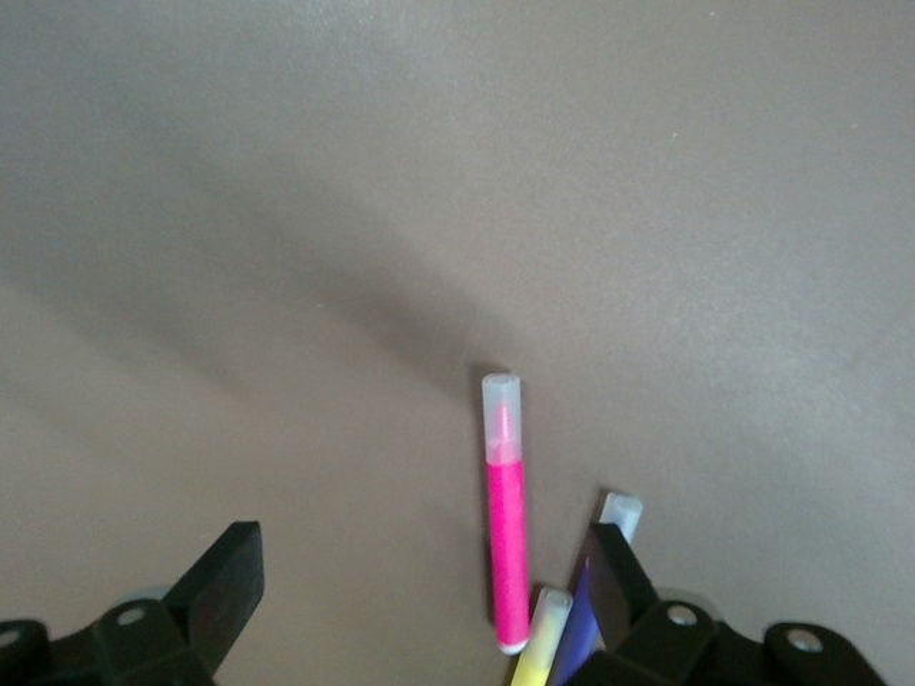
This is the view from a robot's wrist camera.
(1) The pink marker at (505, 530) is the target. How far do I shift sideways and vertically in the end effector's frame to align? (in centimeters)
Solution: To center the pink marker at (505, 530) on the tool axis, the gripper moves 2.9 cm to the right and 2.3 cm down.
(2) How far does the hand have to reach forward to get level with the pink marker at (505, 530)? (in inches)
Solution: Only counting the approach direction, the pink marker at (505, 530) is forward of the fingertip plane by 2.9 in.
